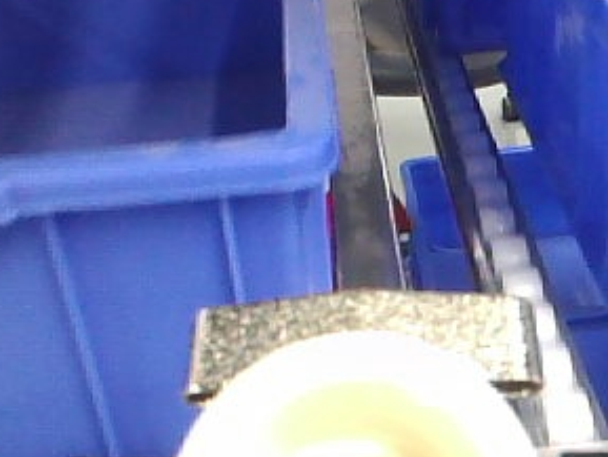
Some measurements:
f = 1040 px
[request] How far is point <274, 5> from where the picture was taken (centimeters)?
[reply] 78.5 centimeters
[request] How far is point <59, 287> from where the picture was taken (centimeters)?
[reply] 38.5 centimeters
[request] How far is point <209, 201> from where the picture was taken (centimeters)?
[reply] 36.7 centimeters
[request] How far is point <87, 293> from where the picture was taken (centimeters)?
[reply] 39.0 centimeters
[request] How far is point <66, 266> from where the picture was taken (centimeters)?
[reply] 38.2 centimeters
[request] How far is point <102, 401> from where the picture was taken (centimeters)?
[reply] 41.7 centimeters
